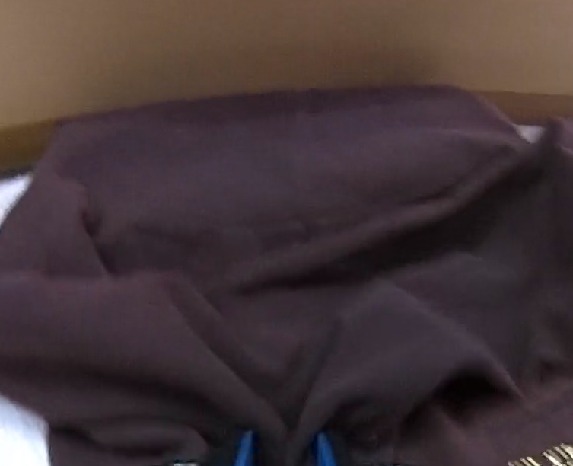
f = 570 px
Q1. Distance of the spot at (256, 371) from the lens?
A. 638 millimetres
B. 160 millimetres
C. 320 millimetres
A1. B

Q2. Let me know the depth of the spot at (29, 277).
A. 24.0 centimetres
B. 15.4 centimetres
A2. B

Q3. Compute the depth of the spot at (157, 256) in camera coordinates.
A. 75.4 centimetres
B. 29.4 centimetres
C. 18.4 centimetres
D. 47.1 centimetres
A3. C

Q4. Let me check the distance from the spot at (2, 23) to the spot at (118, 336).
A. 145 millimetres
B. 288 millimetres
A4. A

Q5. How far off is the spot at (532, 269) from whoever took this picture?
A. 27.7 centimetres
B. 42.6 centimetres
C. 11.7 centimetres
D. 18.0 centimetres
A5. D

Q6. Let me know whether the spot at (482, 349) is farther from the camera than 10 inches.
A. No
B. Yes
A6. A

